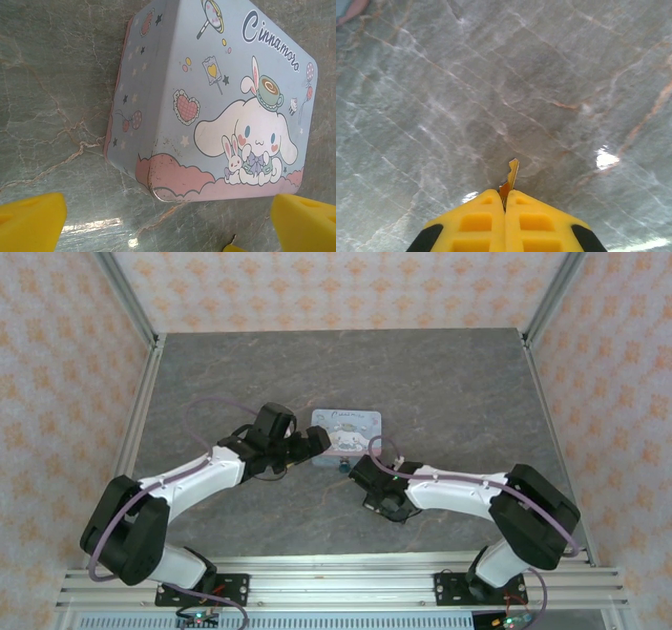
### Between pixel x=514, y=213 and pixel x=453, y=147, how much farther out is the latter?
23 mm.

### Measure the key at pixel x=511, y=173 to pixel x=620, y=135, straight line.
47 mm.

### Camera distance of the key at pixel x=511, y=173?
92 mm.

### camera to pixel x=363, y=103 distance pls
94 mm.

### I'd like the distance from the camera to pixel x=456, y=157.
94 mm.

